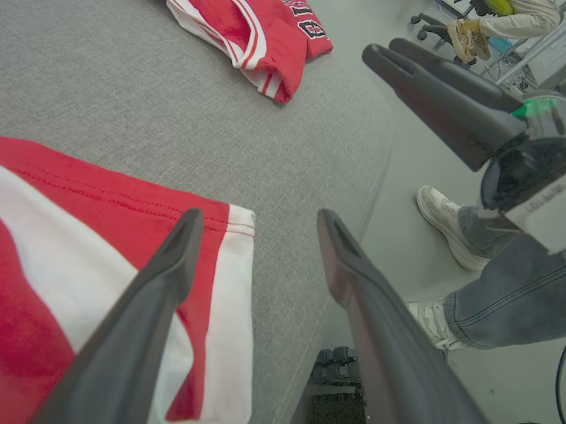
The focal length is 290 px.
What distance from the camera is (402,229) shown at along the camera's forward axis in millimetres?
802

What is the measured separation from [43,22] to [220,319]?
0.798 feet

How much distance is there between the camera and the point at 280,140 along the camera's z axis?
24.0cm

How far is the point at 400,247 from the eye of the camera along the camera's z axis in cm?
76.3

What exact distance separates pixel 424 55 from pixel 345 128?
0.447ft

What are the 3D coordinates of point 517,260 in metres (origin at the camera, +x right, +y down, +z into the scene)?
(0.401, 0.083, 0.523)

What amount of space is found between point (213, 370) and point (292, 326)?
6.1 centimetres

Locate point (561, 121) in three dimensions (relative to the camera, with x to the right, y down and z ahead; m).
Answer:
(0.118, -0.039, 0.127)

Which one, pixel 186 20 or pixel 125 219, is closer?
pixel 125 219

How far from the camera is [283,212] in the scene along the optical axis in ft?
0.679

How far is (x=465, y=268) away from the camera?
820 millimetres

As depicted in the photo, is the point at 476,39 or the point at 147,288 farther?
the point at 476,39

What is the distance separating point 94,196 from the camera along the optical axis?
0.132m

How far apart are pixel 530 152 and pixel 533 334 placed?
0.549 meters

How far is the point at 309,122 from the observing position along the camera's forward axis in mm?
275

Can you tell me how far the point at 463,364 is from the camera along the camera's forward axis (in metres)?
0.689

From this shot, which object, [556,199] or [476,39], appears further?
[476,39]

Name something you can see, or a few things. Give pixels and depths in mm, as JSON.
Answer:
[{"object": "pale trainer", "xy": [444, 224], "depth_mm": 826}]
